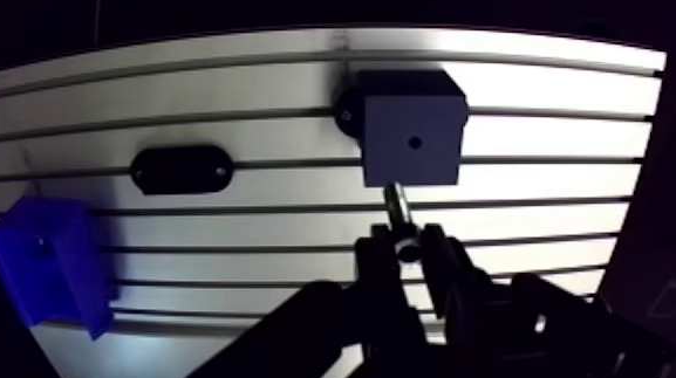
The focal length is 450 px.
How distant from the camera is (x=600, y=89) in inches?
14.83

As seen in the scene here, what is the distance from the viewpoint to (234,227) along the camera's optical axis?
451 mm

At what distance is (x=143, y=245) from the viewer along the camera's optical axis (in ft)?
1.52

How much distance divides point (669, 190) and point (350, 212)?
1.85 meters

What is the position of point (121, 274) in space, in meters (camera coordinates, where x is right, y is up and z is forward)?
(-0.257, -0.101, 0.484)

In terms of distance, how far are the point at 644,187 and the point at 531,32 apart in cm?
166.9

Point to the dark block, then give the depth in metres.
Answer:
(412, 101), 0.314 metres

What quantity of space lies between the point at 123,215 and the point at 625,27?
1.58 m

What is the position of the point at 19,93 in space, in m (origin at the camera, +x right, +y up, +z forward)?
(-0.326, 0.101, 0.369)

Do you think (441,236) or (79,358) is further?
(79,358)

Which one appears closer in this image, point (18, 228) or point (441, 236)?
point (441, 236)

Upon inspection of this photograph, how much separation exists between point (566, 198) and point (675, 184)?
1.68 meters

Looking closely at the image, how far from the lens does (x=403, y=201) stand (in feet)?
0.64

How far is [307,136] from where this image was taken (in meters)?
0.40

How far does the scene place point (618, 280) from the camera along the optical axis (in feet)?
6.04

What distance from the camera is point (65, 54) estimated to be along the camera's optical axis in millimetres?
353

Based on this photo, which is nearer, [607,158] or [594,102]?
[594,102]

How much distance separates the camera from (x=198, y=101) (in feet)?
1.25
